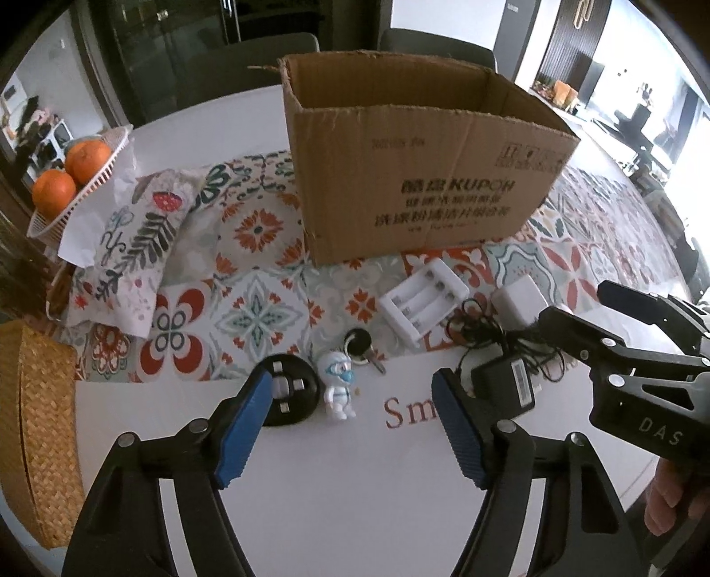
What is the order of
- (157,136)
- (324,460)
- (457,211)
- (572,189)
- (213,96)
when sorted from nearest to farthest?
(324,460)
(457,211)
(572,189)
(157,136)
(213,96)

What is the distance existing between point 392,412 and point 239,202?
272 millimetres

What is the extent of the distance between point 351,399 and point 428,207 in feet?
0.524

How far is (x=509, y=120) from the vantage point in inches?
4.77

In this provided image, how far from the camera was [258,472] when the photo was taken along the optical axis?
176mm

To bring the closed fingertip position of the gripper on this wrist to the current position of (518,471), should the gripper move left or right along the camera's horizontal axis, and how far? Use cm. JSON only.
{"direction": "right", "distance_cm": 4.4}

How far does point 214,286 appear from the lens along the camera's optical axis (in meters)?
0.239

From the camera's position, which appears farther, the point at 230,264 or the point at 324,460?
the point at 230,264

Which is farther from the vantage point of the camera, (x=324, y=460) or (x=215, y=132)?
(x=215, y=132)

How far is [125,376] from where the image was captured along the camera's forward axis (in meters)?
0.197

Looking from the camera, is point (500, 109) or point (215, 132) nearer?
point (500, 109)

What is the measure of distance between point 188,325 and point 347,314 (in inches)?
5.90

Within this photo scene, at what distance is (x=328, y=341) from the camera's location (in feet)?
0.727

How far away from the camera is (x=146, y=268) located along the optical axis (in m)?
0.204

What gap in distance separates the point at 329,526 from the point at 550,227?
419mm

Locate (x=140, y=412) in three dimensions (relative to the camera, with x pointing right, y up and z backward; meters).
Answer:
(-0.200, -0.105, -0.185)

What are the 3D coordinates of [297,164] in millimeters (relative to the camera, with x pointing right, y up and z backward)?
(-31, 78, -139)

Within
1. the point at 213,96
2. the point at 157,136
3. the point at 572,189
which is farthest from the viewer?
the point at 213,96

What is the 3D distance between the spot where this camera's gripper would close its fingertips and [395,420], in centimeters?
9.4

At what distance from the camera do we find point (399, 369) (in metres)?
0.214

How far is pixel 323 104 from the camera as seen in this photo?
219 millimetres

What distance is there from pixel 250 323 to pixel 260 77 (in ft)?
1.920

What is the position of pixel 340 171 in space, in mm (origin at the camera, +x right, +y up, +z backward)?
(-7, 76, -146)

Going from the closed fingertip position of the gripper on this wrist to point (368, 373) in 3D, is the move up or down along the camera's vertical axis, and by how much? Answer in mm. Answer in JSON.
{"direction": "down", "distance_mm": 22}

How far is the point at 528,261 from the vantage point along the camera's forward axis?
0.263 metres

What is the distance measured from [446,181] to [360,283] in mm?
116

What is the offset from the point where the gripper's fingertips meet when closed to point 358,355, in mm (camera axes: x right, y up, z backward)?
(6, -8, -86)
